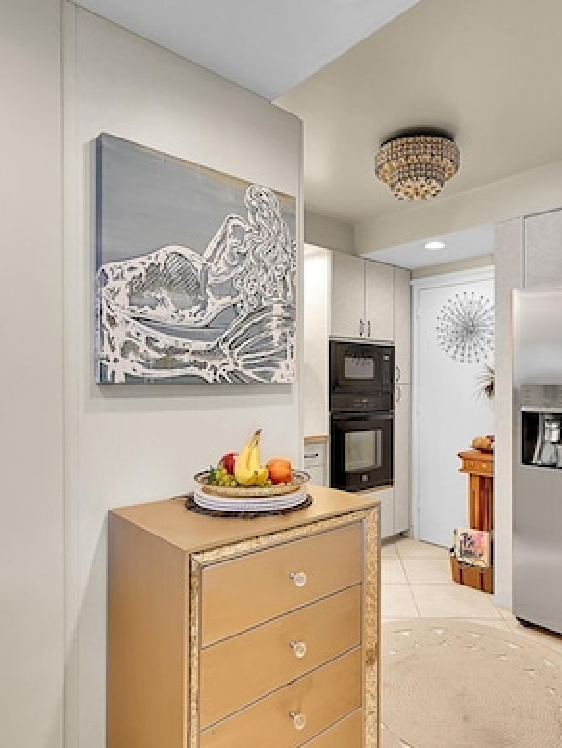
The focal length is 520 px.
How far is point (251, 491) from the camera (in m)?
1.448
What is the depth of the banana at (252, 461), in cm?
150.0
